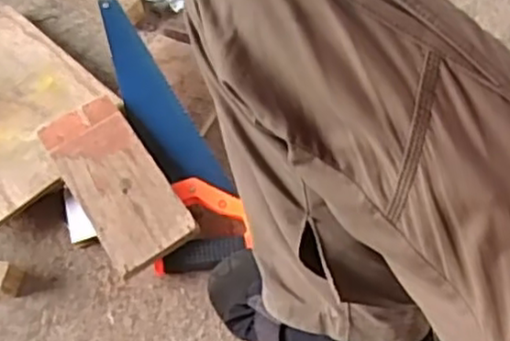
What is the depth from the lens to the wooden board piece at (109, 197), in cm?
81.8
